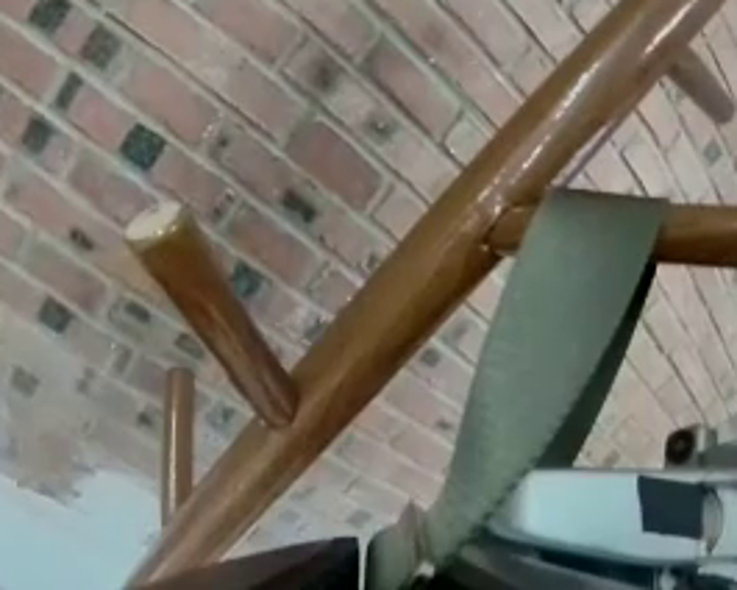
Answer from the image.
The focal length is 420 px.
By how much does the camera's distance to pixel column 643, row 457 exceed its distance to pixel column 332, row 285? Answer in mm. Use a full sentence.

The extra depth of pixel column 643, row 457 over pixel column 332, row 285 is 229 millimetres.

Need depth of the peg at pixel column 735, row 232 from the camera. Answer in mm. Use a full sentence.

The peg at pixel column 735, row 232 has a depth from the camera of 94 millimetres.

Pixel column 424, row 493 or pixel column 324, row 388, farther from camera? Use a full sentence.

Comparing how far pixel column 424, row 493 and pixel column 324, row 388 are from the camera, the farther is pixel column 424, row 493.

Can you tell how far pixel column 48, row 524 is from the camera? Answer in mm. Use a full sentence.

Along the camera's viewing axis, pixel column 48, row 524 is 555 millimetres out.

Determine the distance from the peg at pixel column 735, row 232 to pixel column 332, row 285. Answer in mm. Use a full sentence.

The estimated distance from pixel column 332, row 285 to the peg at pixel column 735, row 232 is 437 millimetres.

Is pixel column 376, row 335 farther from the camera than pixel column 337, row 143, or is it the other way around? Use a full sentence.

Comparing how far pixel column 376, row 335 and pixel column 337, row 143 are from the camera, the farther is pixel column 337, row 143.

